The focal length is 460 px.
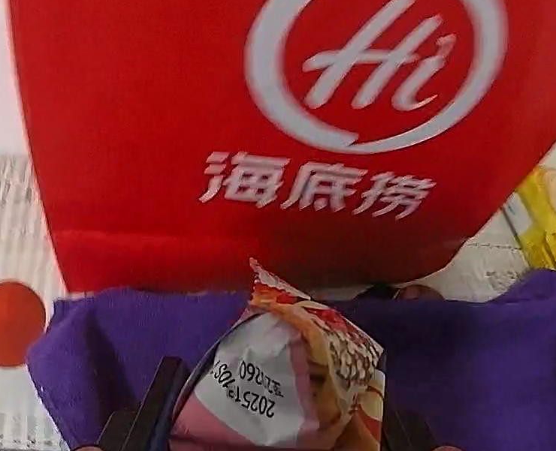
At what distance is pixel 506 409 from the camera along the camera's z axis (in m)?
0.238

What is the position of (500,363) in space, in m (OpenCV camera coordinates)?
(0.136, 0.082, 0.250)

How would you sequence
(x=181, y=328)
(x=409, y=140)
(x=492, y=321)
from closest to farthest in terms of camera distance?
(x=409, y=140) < (x=181, y=328) < (x=492, y=321)

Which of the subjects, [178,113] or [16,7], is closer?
[16,7]

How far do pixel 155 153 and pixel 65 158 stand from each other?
0.108 ft

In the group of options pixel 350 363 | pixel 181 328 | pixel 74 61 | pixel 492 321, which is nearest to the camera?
pixel 350 363

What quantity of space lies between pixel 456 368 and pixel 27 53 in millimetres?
254

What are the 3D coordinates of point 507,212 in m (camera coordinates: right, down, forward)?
(0.191, -0.013, 0.352)

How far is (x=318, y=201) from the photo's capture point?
0.192 meters

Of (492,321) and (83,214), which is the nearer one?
(83,214)

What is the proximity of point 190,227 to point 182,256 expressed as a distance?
1.9 centimetres

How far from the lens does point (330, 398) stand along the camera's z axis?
0.080 m

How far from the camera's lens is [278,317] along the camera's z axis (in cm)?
9.0

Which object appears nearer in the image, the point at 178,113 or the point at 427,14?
the point at 427,14

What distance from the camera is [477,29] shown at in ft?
0.419

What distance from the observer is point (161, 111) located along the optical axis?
5.61 inches

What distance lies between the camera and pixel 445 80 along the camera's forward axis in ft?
0.472

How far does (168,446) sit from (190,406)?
0.010 meters

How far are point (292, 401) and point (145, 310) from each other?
4.88 inches

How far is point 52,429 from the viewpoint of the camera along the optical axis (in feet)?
0.576

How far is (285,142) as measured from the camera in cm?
16.2

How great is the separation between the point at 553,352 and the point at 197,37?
0.916 ft

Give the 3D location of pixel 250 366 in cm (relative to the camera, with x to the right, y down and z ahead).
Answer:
(-0.5, 2.7, 8.5)
